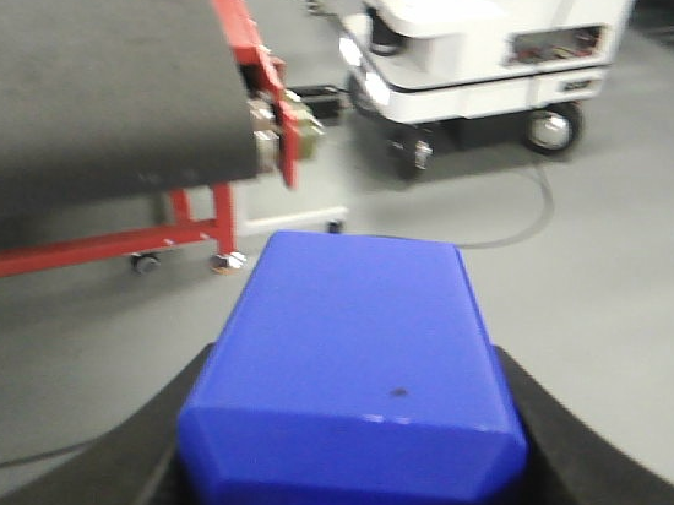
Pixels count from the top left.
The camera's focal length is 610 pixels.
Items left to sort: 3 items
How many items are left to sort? 3 items
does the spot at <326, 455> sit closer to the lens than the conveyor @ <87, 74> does yes
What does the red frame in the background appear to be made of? Painted metal
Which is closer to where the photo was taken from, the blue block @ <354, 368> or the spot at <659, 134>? That's the blue block @ <354, 368>.
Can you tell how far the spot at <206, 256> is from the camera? Around 159 cm.
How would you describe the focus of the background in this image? The background is blurred and out of focus.
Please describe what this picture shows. A bright blue object is held close to the camera above a grey floor, with a dark-surfaced structure on a red frame and a white wheeled machine in the background.
